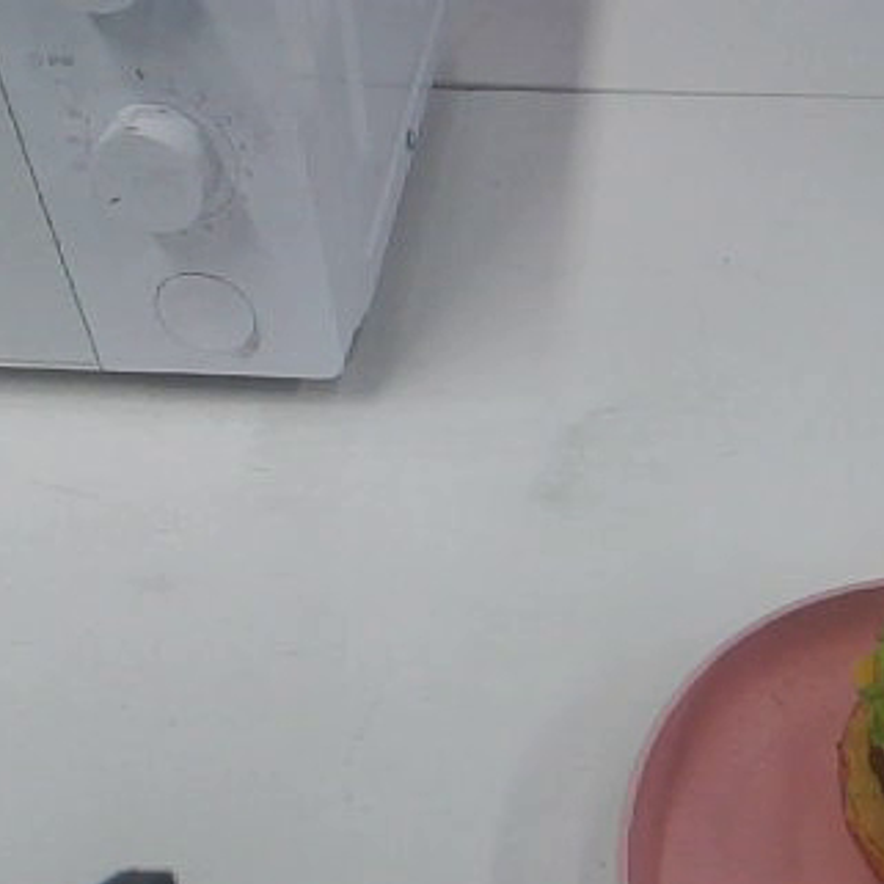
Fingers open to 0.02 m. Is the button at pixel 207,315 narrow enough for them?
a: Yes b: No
b: No
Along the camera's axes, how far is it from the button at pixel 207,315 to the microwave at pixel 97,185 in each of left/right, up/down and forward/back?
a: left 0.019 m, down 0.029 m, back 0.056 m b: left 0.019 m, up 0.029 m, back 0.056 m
b: left 0.019 m, up 0.029 m, back 0.056 m
